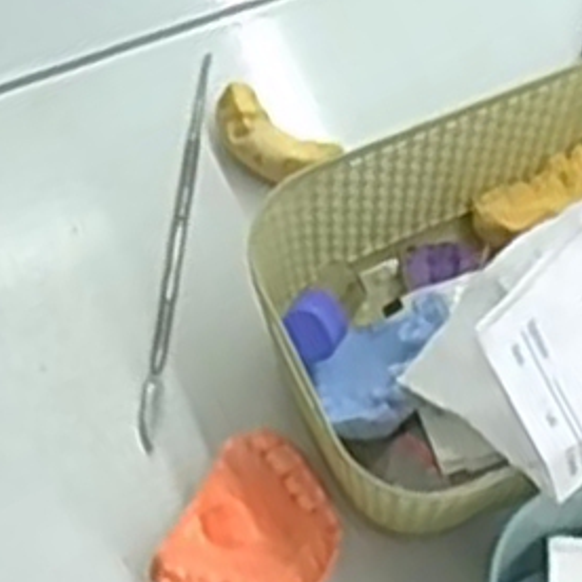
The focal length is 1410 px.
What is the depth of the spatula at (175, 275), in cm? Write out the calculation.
Opposite edges: (208, 54), (142, 449)
Actual size ~ 14.4 cm
Size in the image = sqrt((208 - 142)**2 + (449 - 54)**2) = 400 px
Distance from the camera = focal length * actual size / size in the image = 1410 * 14.4 / 400 = 50.8 cm
